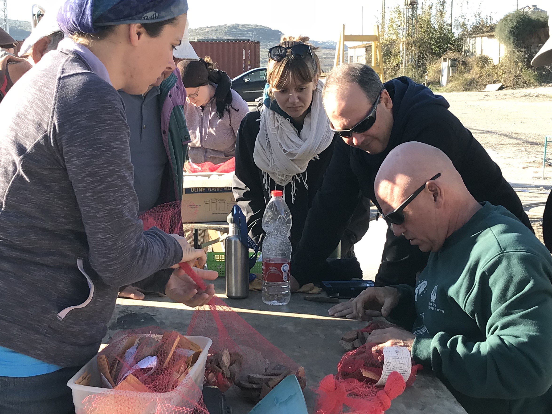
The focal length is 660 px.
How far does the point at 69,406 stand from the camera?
154cm

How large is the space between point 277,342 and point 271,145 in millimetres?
1548

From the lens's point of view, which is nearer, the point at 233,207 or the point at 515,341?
the point at 515,341

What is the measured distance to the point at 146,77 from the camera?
1502 millimetres

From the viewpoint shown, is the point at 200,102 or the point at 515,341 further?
the point at 200,102

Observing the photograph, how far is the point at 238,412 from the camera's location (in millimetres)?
1841

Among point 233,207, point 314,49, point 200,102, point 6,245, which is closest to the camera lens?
point 6,245

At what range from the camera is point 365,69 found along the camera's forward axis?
2.95 metres

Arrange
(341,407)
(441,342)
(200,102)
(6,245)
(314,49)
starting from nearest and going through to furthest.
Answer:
1. (6,245)
2. (341,407)
3. (441,342)
4. (314,49)
5. (200,102)

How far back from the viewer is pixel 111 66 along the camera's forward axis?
56.8 inches

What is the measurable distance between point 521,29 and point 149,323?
102ft

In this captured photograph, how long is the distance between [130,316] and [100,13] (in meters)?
1.49

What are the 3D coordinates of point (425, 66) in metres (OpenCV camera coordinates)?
(7.78, -7.30, 34.11)

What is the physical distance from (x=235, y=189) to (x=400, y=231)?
5.74 ft

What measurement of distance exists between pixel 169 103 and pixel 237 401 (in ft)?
4.65

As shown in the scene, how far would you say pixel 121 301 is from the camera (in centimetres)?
278

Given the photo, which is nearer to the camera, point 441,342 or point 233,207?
point 441,342

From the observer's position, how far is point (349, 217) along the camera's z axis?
322cm

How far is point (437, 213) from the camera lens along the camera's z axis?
2.15 meters

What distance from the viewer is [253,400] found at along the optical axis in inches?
73.3

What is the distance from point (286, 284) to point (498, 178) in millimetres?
1048

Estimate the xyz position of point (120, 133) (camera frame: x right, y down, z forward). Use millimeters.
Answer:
(-317, -151, 1329)

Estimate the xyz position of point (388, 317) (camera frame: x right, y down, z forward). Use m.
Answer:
(0.43, 0.42, 2.51)
